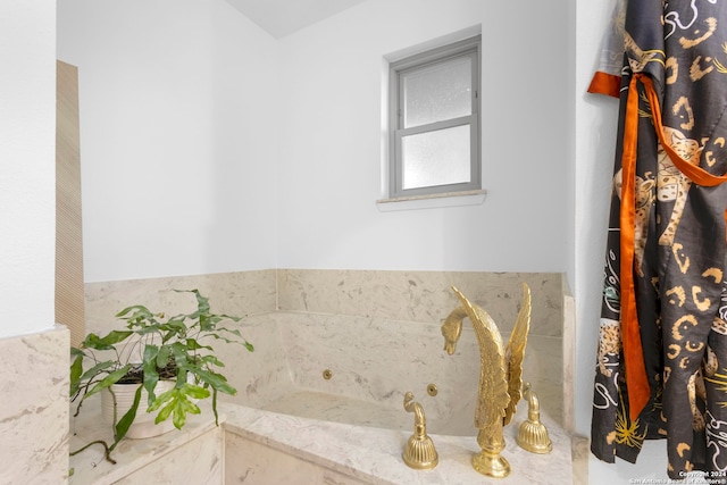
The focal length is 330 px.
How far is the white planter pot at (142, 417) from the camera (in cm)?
74.6
